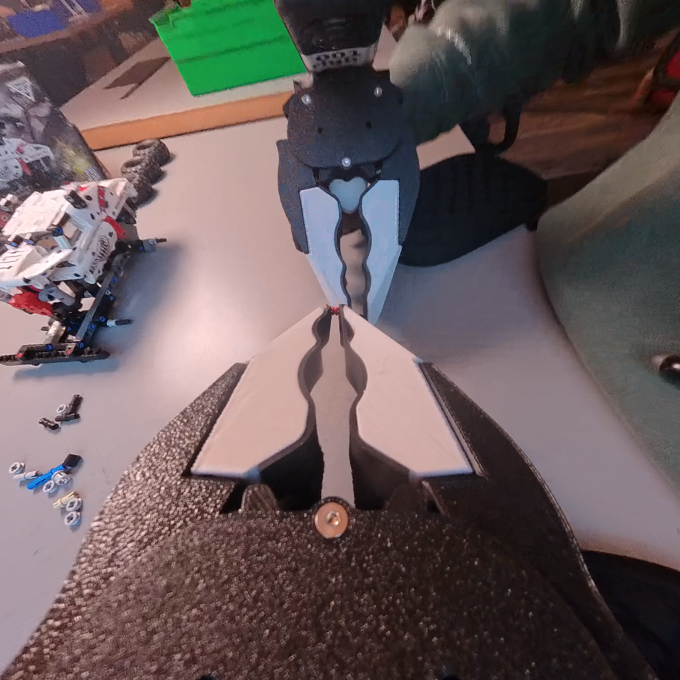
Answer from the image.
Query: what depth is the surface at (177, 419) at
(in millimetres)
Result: Roughly 76 millimetres.
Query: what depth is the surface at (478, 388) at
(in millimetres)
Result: Roughly 198 millimetres.
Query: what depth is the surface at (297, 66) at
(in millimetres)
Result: Roughly 531 millimetres.
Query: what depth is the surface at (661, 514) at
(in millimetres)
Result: Roughly 147 millimetres.
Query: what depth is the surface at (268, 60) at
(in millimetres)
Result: Roughly 519 millimetres.
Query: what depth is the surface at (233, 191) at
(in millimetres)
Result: Roughly 398 millimetres.
